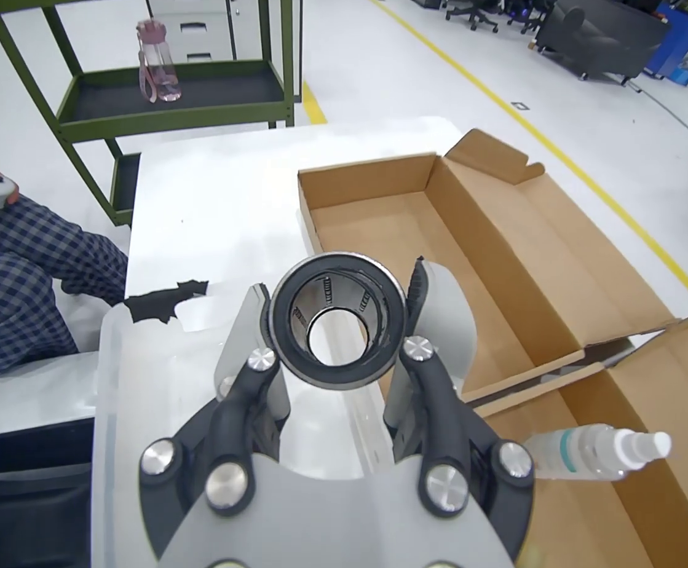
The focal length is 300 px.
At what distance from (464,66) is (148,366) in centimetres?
313.2

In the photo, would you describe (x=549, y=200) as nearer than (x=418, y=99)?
Yes

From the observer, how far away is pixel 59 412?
47.5 centimetres

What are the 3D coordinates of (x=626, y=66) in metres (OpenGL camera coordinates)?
(2.862, 2.216, -2.617)

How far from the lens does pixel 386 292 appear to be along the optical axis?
4.25 inches

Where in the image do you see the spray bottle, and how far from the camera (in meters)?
(594,449), 0.193 meters

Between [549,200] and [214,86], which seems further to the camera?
[214,86]

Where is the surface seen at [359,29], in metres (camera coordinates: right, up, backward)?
(0.129, 2.397, -2.649)

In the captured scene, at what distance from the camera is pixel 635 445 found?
170 millimetres

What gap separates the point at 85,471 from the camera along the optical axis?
20.09 inches

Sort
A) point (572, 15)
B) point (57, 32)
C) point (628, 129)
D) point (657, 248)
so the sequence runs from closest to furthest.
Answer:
point (57, 32) → point (657, 248) → point (628, 129) → point (572, 15)

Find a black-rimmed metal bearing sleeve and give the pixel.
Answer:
(337, 326)

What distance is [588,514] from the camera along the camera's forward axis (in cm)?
25.1

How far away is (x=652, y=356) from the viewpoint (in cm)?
31.5

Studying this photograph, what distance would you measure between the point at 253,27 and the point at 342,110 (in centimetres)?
63.1

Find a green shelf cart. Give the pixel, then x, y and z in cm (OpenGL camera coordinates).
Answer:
(205, 115), at (-40.6, 48.5, -83.0)

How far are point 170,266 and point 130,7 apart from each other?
12.865 ft

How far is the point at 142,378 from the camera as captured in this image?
29.8cm

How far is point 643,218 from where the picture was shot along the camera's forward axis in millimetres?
1507

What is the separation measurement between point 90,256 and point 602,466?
809 mm
